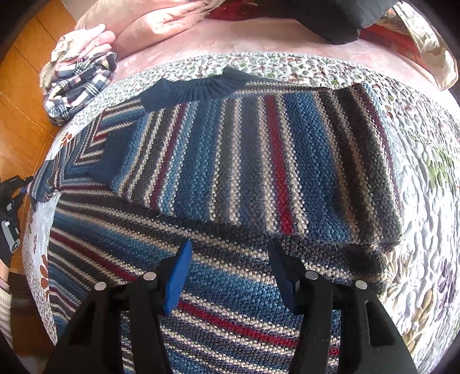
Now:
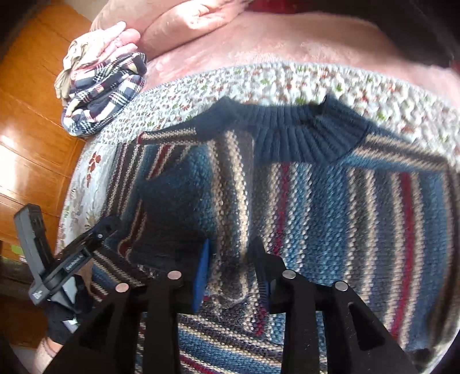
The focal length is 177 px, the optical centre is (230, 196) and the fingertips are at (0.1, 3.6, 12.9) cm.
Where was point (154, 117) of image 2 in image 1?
[116, 99]
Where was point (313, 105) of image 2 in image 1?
[217, 75]
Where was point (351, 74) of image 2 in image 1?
[257, 55]
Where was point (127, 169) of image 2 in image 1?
[91, 137]
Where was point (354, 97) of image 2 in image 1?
[253, 68]
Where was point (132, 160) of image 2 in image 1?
[95, 130]
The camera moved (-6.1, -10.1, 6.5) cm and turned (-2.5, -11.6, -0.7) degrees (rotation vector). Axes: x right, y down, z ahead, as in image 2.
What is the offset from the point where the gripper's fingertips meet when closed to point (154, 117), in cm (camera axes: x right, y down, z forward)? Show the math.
Match in image 1: (116, 99)
Lens distortion: too large to triangulate
Estimated depth ≈ 27.4 cm
Right of the camera ≈ -13.7 cm
Down from the camera ≈ -14.1 cm
From the fingertips = (right, down, depth) - fingertips = (-13.7, -14.1, 27.4) - (0.1, 3.6, 12.9) = (-13.8, -17.7, 14.5) cm
Would the fingertips close on that exact spot? no
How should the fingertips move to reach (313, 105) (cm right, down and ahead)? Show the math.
Match in image 1: (217, 75)
Lens distortion: too large to triangulate
Estimated depth ≈ 15.2 cm
Right of the camera ≈ 8.7 cm
Down from the camera ≈ -9.4 cm
From the fingertips = (right, down, depth) - fingertips = (8.7, -9.4, 15.2) - (0.1, 3.6, 12.9) = (8.6, -13.0, 2.3) cm
Would the fingertips close on that exact spot? no
